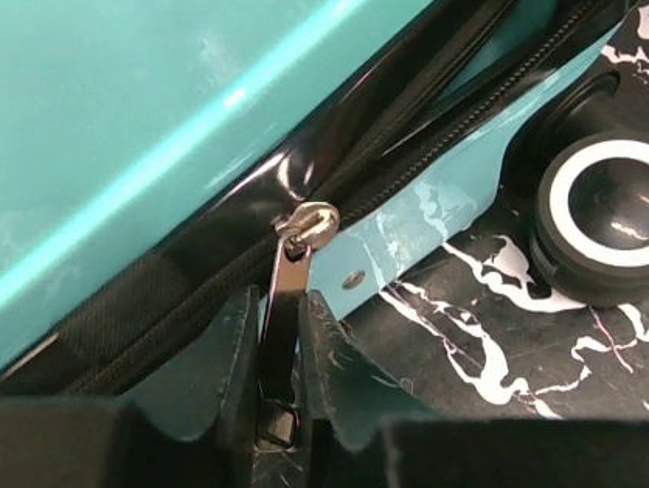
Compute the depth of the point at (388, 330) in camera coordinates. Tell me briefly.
Estimated at 25.9 cm.
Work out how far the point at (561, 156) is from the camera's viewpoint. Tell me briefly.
The camera is 22.4 cm from the point at (561, 156).
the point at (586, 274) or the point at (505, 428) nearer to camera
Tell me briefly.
The point at (505, 428) is closer.
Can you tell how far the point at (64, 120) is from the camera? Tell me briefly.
The depth is 11.6 cm.
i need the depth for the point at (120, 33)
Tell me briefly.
Looks like 11.0 cm.
